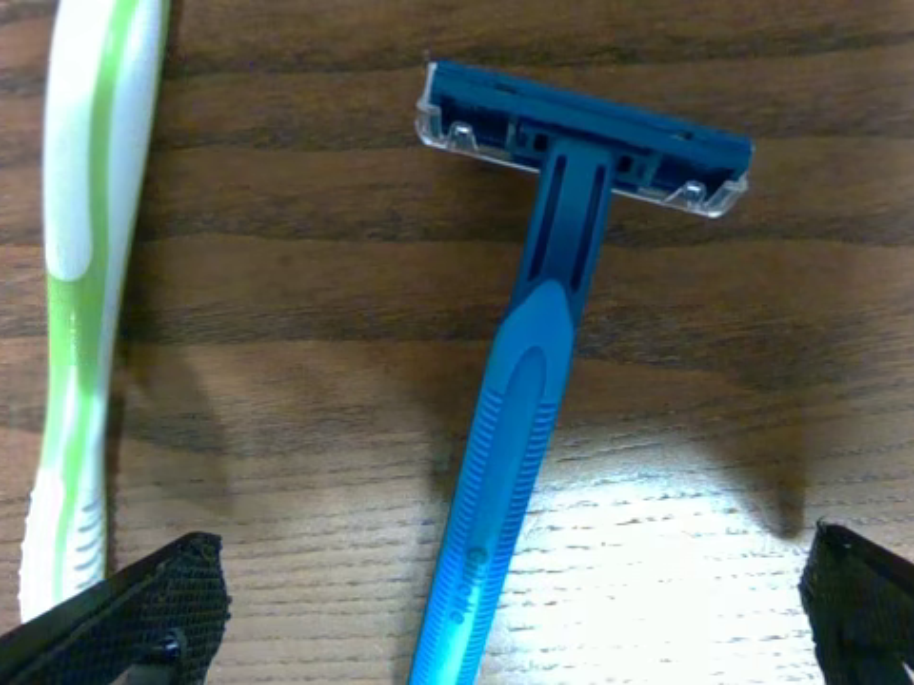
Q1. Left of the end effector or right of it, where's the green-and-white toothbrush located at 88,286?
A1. left

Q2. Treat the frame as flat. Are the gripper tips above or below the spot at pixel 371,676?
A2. above

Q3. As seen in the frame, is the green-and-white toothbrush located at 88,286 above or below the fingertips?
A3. above

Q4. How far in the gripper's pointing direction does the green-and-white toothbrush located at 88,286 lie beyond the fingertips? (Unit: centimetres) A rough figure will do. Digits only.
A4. 1

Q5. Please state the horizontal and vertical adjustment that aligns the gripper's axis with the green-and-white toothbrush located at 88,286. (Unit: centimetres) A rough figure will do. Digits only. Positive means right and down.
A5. -6, -4

